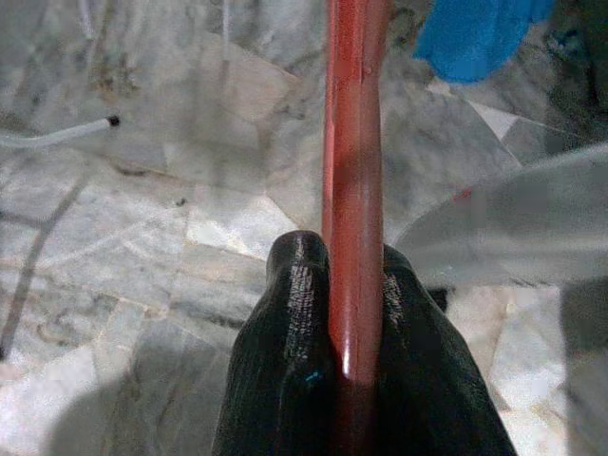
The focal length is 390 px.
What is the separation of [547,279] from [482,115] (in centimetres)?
94.4

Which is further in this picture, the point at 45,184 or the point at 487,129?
the point at 487,129

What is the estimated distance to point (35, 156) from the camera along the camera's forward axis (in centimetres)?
92.2

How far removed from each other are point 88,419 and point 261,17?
1116 mm

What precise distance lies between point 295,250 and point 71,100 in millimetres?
1144

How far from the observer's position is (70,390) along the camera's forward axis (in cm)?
72.5

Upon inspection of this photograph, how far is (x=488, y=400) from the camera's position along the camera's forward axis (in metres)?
0.057

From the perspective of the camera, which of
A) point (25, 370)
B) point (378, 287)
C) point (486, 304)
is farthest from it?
point (486, 304)

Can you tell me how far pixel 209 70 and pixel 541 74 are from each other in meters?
0.980

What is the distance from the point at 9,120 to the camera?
959 millimetres

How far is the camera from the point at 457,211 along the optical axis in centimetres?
32.9

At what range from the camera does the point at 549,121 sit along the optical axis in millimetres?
1097

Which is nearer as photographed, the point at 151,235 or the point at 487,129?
the point at 151,235

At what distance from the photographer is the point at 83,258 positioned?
32.51 inches

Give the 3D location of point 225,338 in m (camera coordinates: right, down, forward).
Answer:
(-0.169, 0.224, 0.786)

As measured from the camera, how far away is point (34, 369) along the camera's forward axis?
737 mm

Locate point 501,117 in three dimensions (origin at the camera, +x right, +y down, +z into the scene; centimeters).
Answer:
(54.1, -31.1, 109.4)

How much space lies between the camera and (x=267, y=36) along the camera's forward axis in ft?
3.728

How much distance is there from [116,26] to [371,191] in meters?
1.312

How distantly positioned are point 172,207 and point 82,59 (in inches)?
21.08

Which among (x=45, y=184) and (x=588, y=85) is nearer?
(x=45, y=184)

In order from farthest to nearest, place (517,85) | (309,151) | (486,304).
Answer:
(517,85)
(309,151)
(486,304)

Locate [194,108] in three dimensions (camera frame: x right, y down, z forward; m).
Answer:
(-0.296, -0.307, 1.002)
